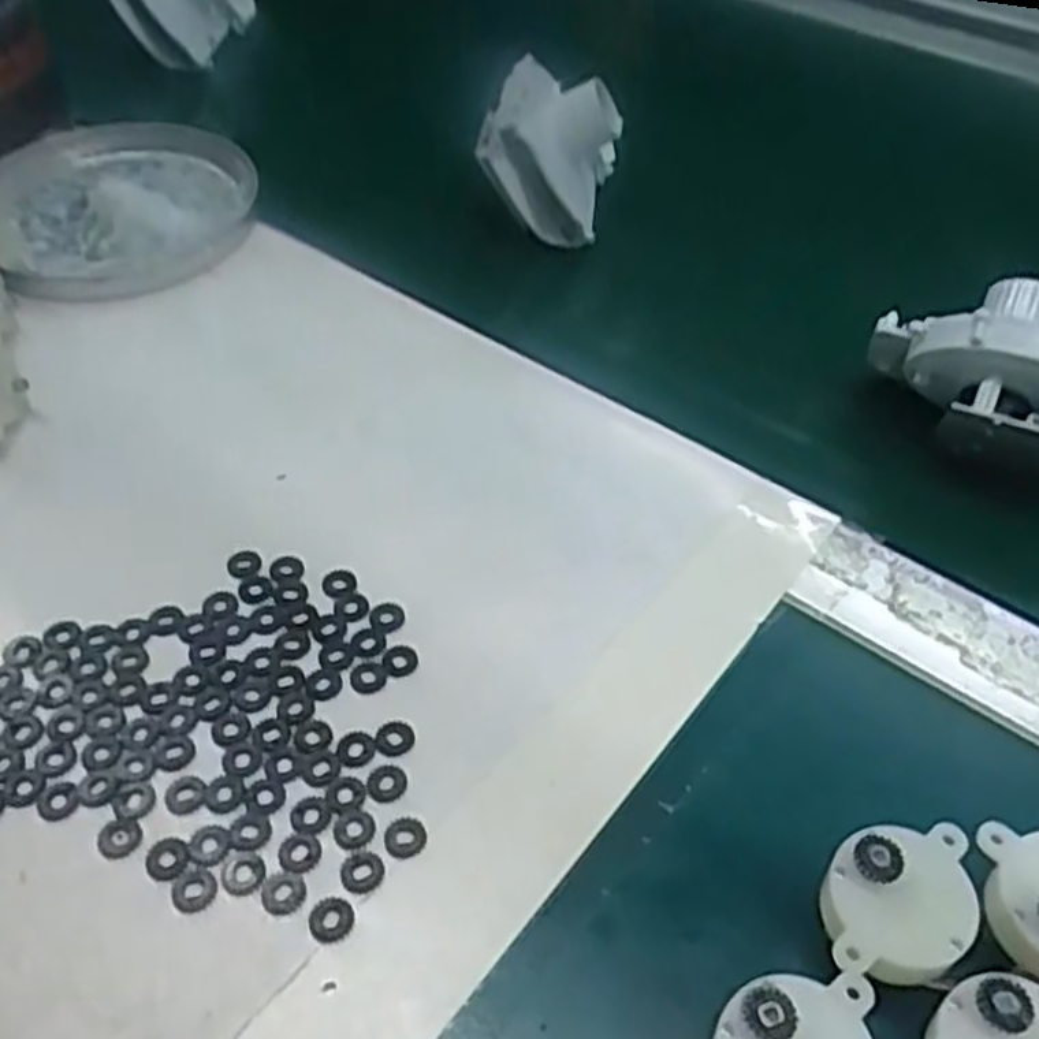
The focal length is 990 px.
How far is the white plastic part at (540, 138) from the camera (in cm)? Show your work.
Edge pixels: (594, 77), (552, 246)
True size ≈ 8.1 cm
Size in the image = √((594 - 552)² + (246 - 77)²) = 174 px
Depth = focal length · true size / size in the image = 990 · 8.1 / 174 = 46.1 cm
